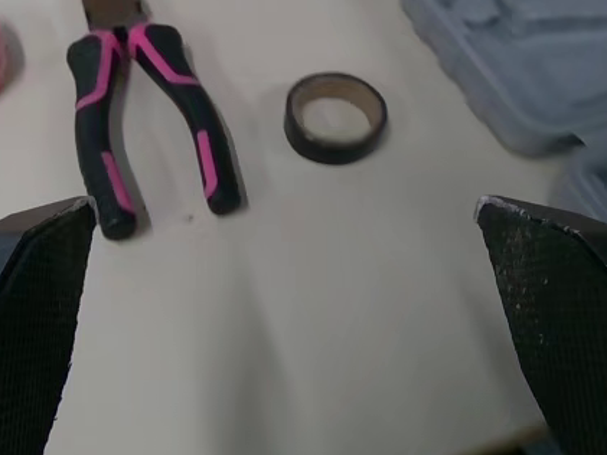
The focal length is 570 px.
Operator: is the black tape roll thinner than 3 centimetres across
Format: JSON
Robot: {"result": false}
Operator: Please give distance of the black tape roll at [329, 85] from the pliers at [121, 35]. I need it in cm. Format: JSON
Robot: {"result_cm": 9.3}
